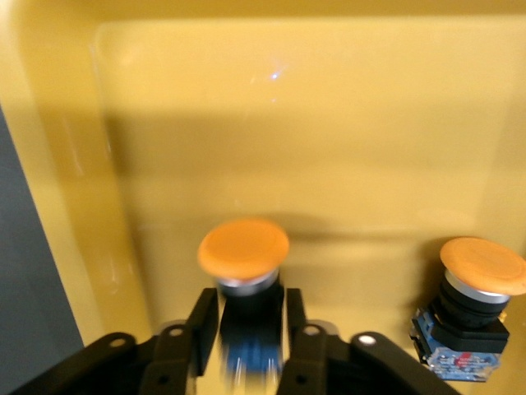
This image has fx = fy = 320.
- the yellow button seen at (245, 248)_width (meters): 0.038
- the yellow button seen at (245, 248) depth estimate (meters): 0.129
